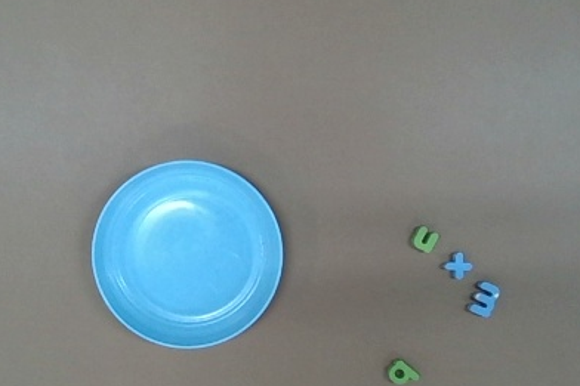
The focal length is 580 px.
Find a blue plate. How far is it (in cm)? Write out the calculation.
Position in the image: (188, 235)
Opposite edges: (92, 255), (281, 255)
Size in pixels = 281 - 92 = 189 px
Real size ≈ 19.8 cm
Distance from the camera = focal length · real size / size in pixels = 580 · 19.8 / 189 = 60.8 cm
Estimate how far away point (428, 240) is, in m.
0.63
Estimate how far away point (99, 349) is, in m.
0.63
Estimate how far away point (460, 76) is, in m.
0.62
